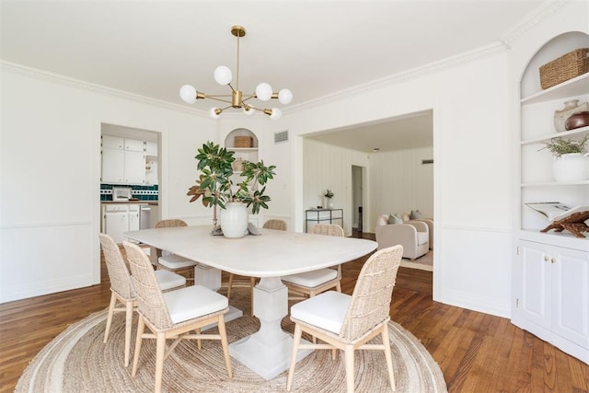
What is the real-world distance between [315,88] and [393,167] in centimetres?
558

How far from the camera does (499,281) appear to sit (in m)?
2.57

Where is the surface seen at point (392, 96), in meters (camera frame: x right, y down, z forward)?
(1.13, -1.15, 3.25)

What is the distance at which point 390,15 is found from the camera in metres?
2.14

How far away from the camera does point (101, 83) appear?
342 centimetres

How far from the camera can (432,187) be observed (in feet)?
25.2

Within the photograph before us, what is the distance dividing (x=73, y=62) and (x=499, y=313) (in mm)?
4767

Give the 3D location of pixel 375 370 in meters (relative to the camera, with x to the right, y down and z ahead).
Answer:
(0.51, 1.09, 1.77)

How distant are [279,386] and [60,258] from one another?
313cm

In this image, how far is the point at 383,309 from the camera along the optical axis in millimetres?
1495

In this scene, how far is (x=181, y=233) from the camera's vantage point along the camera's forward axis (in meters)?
2.47

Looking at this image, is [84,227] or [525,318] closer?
[525,318]

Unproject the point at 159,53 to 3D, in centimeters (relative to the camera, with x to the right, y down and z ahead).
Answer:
(-129, -136, 270)

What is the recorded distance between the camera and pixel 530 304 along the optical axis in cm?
223

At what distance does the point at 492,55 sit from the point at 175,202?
4226 millimetres

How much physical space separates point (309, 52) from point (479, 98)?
166 centimetres

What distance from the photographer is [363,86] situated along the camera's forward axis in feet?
11.2

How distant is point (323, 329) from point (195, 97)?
6.12 feet

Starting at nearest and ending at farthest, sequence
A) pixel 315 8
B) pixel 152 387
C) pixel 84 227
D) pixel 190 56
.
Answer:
pixel 152 387
pixel 315 8
pixel 190 56
pixel 84 227

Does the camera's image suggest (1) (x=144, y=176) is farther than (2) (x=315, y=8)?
Yes

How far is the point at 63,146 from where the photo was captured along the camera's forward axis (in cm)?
329

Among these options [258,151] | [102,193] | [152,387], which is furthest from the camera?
[102,193]

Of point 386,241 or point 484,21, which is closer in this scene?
point 484,21
